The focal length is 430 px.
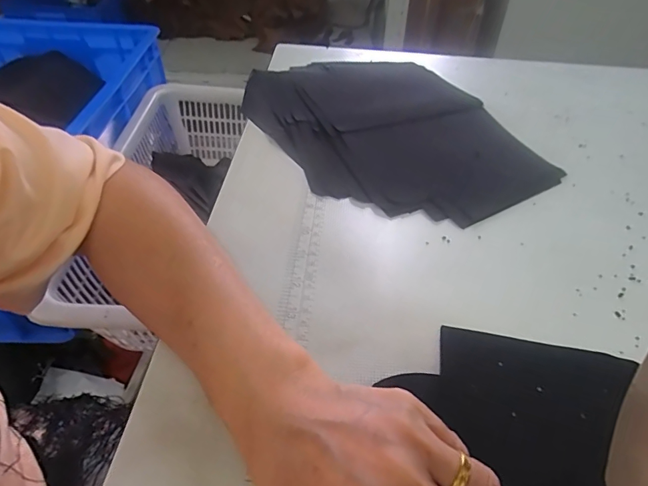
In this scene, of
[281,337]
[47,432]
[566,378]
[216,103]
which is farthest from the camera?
[216,103]

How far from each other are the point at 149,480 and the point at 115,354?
75.8cm

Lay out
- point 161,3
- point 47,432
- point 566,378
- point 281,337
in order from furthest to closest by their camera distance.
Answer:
point 161,3
point 47,432
point 566,378
point 281,337

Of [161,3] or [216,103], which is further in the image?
[161,3]

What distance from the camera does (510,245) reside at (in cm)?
31.5

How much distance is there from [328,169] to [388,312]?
0.508ft

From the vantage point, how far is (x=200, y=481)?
0.671 feet

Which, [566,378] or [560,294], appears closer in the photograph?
[566,378]

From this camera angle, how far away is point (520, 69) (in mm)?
540

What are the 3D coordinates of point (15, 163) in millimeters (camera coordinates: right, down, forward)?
(-158, -41, 228)

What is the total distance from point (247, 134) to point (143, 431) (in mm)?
278

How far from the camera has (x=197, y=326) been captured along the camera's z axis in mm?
214

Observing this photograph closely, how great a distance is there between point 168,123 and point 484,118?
1.710 feet

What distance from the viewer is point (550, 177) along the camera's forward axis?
373 millimetres

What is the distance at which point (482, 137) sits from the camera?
0.40m

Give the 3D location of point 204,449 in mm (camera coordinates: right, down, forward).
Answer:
(-58, 101, 213)

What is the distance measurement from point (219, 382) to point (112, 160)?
16.7 cm

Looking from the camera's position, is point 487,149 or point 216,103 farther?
point 216,103

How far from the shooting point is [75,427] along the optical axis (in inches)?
14.44

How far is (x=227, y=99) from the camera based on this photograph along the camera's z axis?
28.05 inches

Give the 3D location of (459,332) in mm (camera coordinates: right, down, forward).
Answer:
(85, 55, 262)

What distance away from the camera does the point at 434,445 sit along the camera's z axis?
16.5 centimetres

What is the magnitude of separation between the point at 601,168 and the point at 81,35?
824mm
